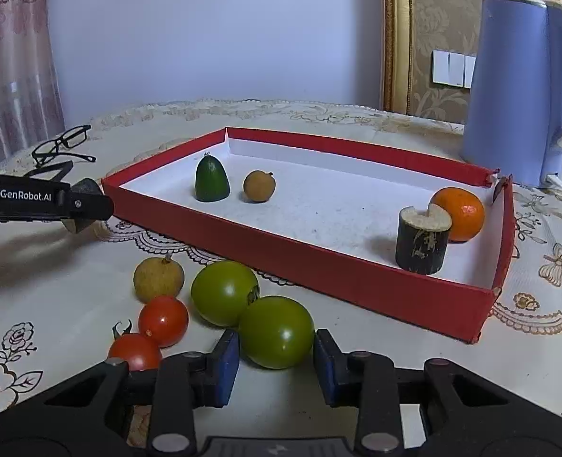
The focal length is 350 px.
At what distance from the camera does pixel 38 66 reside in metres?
1.065

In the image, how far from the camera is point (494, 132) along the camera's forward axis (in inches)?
14.05

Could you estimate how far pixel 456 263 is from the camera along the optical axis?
0.729 ft

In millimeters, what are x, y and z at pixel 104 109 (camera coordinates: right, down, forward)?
(-653, -453, 1165)

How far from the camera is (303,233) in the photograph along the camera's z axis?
0.261 metres

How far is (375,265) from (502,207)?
6.27 inches

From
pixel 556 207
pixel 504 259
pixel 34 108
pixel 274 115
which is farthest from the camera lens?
pixel 34 108

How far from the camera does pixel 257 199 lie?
11.85 inches

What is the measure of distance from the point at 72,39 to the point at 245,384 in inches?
56.35

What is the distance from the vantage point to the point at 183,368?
8.3 cm

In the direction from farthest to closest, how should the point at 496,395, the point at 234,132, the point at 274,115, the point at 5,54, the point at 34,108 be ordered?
1. the point at 34,108
2. the point at 5,54
3. the point at 274,115
4. the point at 234,132
5. the point at 496,395

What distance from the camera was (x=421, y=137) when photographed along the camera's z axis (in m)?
0.499

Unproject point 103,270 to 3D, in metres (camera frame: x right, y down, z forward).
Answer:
(-0.126, 0.029, 0.230)

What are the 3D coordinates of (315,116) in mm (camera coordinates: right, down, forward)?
(60, -195, 599)

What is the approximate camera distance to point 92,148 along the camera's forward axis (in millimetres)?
532

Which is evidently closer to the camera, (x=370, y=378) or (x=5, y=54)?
(x=370, y=378)

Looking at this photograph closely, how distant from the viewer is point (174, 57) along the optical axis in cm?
102.7

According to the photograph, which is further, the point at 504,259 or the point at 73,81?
the point at 73,81

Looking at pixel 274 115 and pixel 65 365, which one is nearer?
pixel 65 365

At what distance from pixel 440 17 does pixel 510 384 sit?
2.989ft

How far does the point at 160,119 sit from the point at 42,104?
0.914 m

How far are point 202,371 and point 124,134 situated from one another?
23.84 inches

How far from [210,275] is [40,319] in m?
0.124
